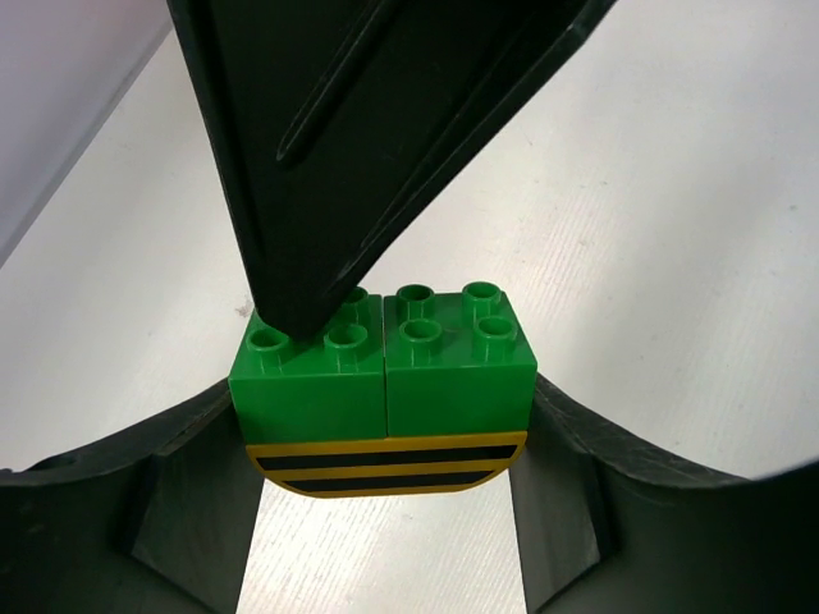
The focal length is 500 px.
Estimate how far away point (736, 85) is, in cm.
39.1
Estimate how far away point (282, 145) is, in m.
0.08
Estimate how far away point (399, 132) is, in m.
0.08
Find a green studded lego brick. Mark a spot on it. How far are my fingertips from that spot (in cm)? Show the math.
Where the fingertips would meet: at (385, 371), depth ≈ 14.9 cm
Green studded lego brick: at (458, 357), depth ≈ 10.4 cm
Ahead = object depth - fingertip depth = 10.4 - 14.9 = -4.5 cm
Right of the fingertips ≈ 1.7 cm
Down from the fingertips ≈ -0.8 cm
Distance = √(ahead² + right² + down²) = √((-4.5)² + 1.7² + (-0.8)²) = 4.9 cm
